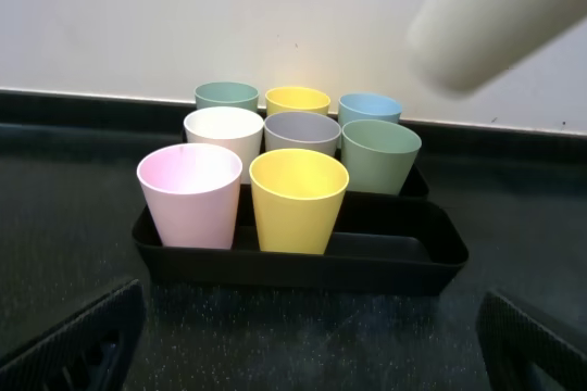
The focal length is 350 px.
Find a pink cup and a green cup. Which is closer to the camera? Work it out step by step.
Pink cup: at (187, 173), depth ≈ 29.9 cm
Green cup: at (240, 90), depth ≈ 47.4 cm
Comparison: 29.9 < 47.4
Closer to the camera: pink cup
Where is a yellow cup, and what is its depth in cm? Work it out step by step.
Pixel: (298, 177)
Opposite edges: (299, 149), (299, 252)
Apparent size = 252 - 149 = 103 px
Physical size ≈ 9.1 cm
Depth = focal length * physical size / apparent size = 350 * 9.1 / 103 = 30.9 cm
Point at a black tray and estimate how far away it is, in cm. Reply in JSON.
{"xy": [402, 246], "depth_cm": 35.1}
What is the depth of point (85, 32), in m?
0.494
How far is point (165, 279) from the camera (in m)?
0.289
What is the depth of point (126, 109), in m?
0.518
